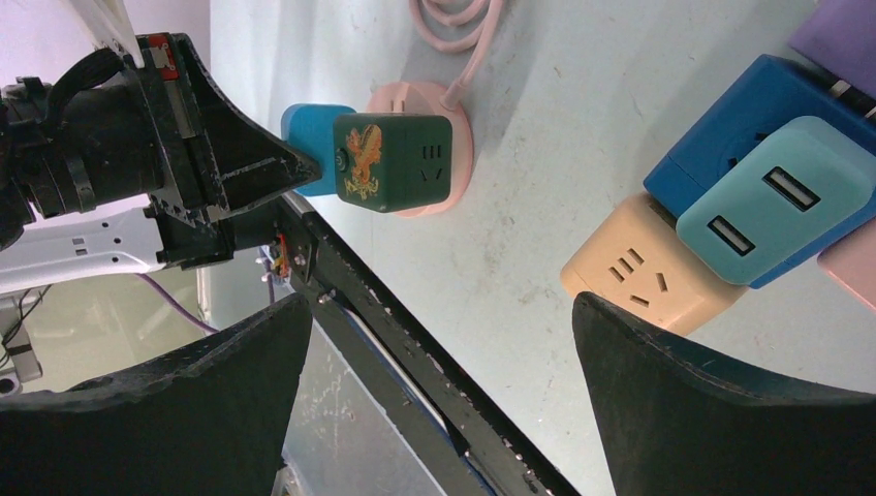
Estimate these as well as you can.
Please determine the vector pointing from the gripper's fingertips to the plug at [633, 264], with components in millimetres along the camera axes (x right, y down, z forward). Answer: (80, -12, 34)
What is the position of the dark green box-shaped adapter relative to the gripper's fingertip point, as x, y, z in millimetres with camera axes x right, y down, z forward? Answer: (-27, -73, 107)
